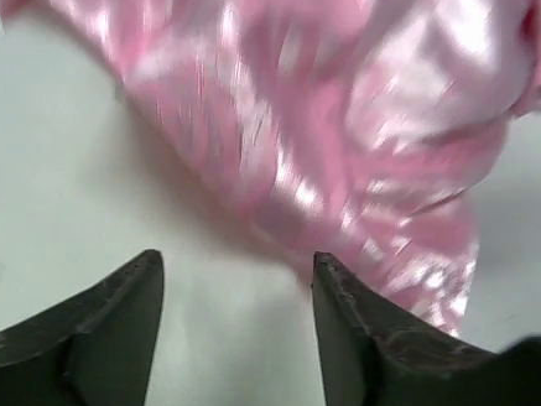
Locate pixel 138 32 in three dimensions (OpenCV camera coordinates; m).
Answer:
(-0.061, -0.078, 0.221)

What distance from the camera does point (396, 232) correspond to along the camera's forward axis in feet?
0.718

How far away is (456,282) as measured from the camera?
231 millimetres

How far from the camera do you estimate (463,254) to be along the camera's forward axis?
238mm

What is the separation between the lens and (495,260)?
18.43 inches

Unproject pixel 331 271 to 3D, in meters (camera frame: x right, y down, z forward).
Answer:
(0.015, 0.017, 0.123)

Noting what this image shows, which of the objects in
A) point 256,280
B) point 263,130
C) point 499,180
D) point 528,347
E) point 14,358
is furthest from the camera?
point 499,180

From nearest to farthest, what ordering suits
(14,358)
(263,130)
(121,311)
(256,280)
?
(14,358), (121,311), (263,130), (256,280)

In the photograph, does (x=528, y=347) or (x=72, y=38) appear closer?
(x=528, y=347)

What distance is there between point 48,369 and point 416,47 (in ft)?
0.716

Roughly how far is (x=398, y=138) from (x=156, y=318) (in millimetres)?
139

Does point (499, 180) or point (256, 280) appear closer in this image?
point (256, 280)

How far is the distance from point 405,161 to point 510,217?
1.041ft

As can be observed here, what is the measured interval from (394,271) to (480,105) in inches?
4.01

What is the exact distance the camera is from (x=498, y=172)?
1.632ft

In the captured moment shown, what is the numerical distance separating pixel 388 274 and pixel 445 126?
0.080 metres

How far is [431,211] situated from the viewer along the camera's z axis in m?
0.235

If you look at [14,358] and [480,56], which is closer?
[14,358]

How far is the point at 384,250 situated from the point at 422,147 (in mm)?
57

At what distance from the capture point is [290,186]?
0.168 m

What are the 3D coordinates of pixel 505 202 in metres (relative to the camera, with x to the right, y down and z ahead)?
(0.235, -0.001, 0.490)

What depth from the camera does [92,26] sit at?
22.2cm

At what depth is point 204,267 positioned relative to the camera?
21.5cm
